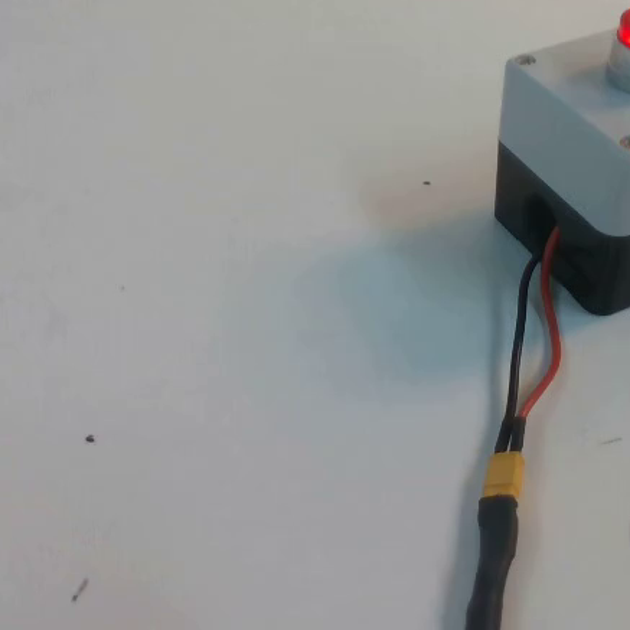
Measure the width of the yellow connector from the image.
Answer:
around 0.4 inches
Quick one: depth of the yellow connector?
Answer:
around 9.7 inches
